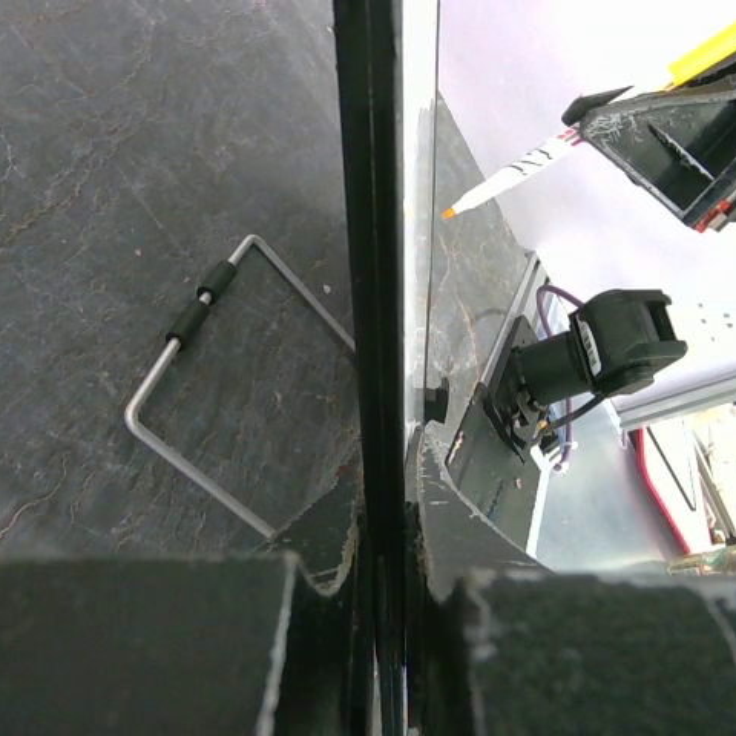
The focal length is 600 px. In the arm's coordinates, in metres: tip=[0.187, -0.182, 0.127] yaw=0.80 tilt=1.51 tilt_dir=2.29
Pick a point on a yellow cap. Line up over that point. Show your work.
Yellow cap: at (735, 37)
Going straight down, the gripper lands at: (119, 551)
Gap right in the image ≈ 0.109 m
Gap up in the image ≈ 0.218 m
Image right, in the arm's axes = (cos(yaw), sin(yaw)) = (cos(0.80), sin(0.80)) = (0.697, 0.717)
Image up, in the arm's axes = (-sin(yaw), cos(yaw)) = (-0.717, 0.697)
Move = gap right × image right + gap up × image up = 0.109 × (0.697, 0.717) + 0.218 × (-0.717, 0.697) = (-0.080, 0.230) m
New position = tip + move = (0.187, -0.182) + (-0.080, 0.230) = (0.107, 0.048) m
Length of the move = √((-0.080)² + 0.230²) = 0.244 m
Lined up before moving (within 0.02 m)? 0.244 ≥ 0.02, so no
